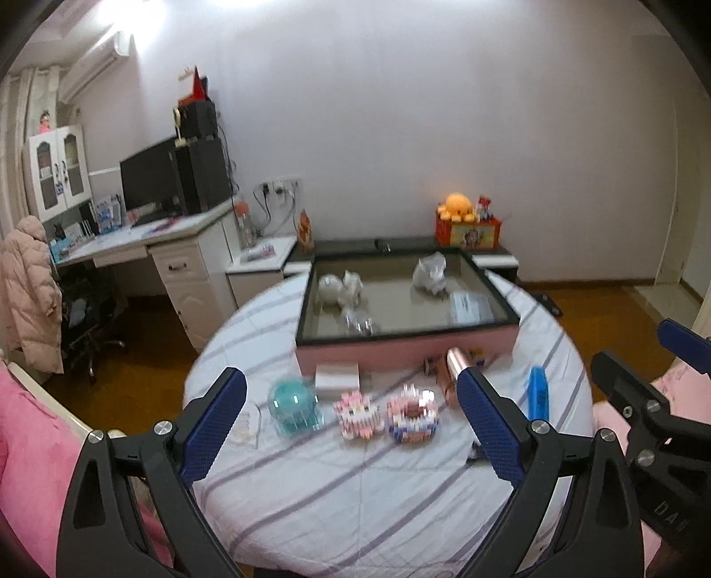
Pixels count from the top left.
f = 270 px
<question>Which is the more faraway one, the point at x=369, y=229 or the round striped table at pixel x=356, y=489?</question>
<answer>Farther: the point at x=369, y=229</answer>
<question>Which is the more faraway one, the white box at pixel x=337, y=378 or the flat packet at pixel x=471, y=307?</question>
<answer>Farther: the flat packet</answer>
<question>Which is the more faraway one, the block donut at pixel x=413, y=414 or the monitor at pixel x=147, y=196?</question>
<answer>Farther: the monitor</answer>
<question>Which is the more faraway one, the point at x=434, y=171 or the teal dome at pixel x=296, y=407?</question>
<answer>Farther: the point at x=434, y=171</answer>
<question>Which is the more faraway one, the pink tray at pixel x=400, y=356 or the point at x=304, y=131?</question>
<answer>Farther: the point at x=304, y=131</answer>
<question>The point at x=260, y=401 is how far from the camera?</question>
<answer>Maybe 29.4 cm.</answer>
